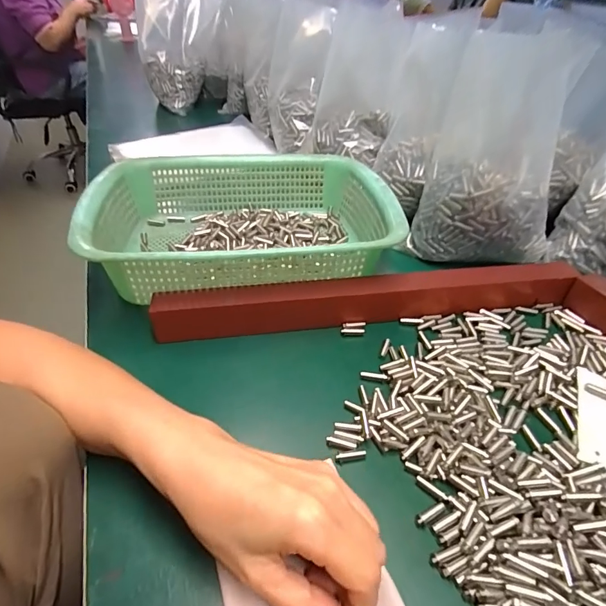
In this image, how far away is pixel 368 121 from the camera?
54.2cm

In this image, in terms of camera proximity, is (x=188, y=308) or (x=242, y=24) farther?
(x=242, y=24)

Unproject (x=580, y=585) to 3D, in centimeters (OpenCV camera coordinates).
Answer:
(14.4, 14.7, 20.8)

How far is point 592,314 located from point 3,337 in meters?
0.491

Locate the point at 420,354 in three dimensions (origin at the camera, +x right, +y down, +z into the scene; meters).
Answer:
(0.102, 0.044, 0.346)

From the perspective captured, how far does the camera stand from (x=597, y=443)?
0.277 m

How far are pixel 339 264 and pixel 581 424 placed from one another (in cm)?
22.1

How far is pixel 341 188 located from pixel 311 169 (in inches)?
1.79

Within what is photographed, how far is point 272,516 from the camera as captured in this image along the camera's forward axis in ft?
0.605

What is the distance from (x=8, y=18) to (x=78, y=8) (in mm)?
277

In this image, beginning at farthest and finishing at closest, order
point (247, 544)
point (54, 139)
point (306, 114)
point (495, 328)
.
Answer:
point (54, 139) → point (306, 114) → point (495, 328) → point (247, 544)

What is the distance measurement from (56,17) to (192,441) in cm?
215.2

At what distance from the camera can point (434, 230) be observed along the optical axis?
1.416 feet

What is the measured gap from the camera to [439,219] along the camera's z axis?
0.424 metres

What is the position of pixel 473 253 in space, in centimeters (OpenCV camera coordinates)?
(18.6, -5.4, 43.4)

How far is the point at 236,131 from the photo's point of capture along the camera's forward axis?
2.348ft

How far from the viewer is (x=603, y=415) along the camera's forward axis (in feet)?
0.974

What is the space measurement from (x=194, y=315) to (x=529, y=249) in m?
0.357

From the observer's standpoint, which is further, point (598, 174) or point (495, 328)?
point (598, 174)

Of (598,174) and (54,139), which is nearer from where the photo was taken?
(598,174)

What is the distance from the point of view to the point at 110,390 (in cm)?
25.0

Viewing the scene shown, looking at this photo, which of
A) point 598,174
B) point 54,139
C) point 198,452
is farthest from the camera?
point 54,139

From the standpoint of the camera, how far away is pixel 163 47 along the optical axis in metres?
0.853
